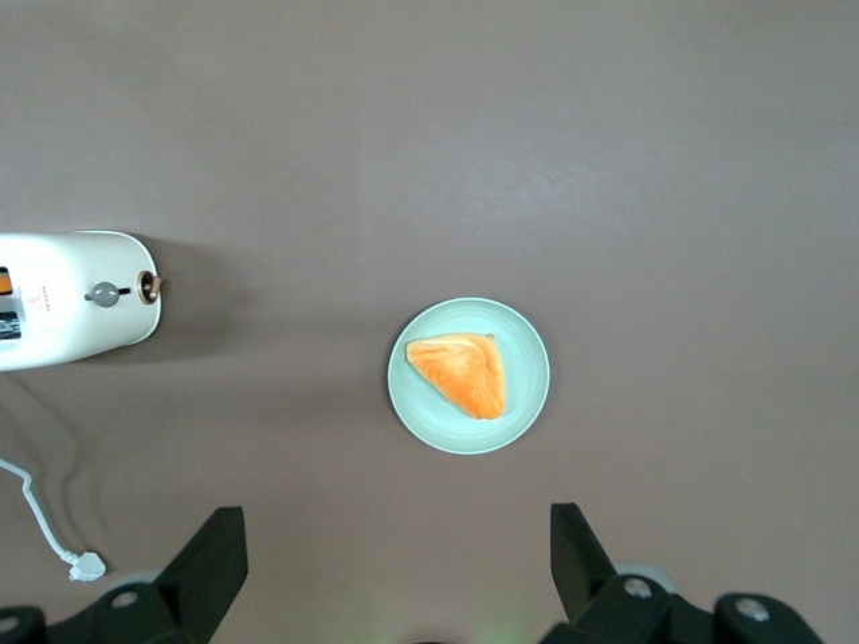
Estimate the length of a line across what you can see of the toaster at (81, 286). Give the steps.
Actual size ≈ 13.2 cm
Edge pixels: (81, 231), (81, 358)
Size in pixels = 358 - 231 = 127 px
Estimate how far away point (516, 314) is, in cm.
63.8
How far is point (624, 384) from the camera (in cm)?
66.9
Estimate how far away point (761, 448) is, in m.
0.69
